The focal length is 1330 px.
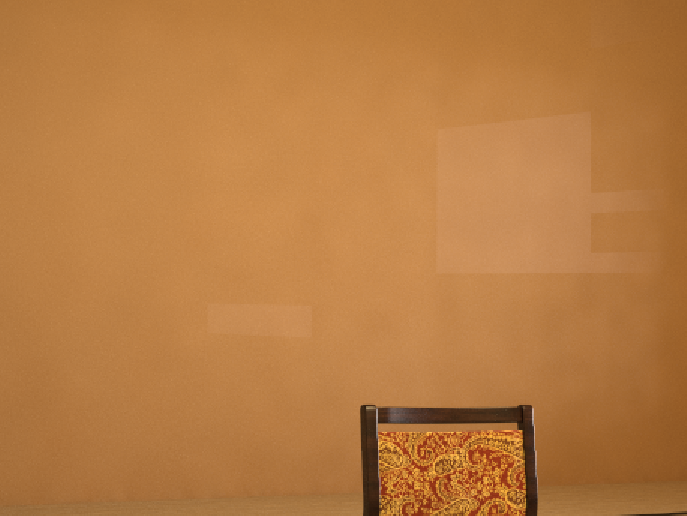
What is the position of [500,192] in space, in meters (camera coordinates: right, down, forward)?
(0.69, -0.29, 5.83)

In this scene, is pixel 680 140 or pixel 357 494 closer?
pixel 357 494

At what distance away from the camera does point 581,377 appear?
600 cm

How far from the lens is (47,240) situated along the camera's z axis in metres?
5.03

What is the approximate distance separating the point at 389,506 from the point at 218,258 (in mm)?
2272

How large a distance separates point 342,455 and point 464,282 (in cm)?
91

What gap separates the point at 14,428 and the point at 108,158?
1047 millimetres

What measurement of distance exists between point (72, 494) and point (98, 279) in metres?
0.80

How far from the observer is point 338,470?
18.0 feet

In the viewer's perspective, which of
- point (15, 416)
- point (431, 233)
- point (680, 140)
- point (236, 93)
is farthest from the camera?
point (680, 140)

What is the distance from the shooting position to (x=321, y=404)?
547 cm

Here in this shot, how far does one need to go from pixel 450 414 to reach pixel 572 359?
276 cm

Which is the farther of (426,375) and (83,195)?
(426,375)

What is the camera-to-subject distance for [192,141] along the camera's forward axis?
17.3 feet

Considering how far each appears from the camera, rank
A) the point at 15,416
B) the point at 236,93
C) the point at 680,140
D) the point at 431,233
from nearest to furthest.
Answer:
the point at 15,416
the point at 236,93
the point at 431,233
the point at 680,140

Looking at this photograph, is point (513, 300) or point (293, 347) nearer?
point (293, 347)

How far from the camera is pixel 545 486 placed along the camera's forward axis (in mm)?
5883

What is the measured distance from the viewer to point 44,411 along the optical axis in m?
5.02

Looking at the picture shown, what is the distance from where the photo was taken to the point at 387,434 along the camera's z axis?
3.22 m

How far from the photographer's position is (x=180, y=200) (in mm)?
5236

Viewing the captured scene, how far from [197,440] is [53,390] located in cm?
58

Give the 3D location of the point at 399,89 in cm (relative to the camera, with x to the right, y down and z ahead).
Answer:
(24, -71, 563)

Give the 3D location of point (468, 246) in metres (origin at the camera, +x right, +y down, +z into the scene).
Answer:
(0.54, -0.05, 5.76)
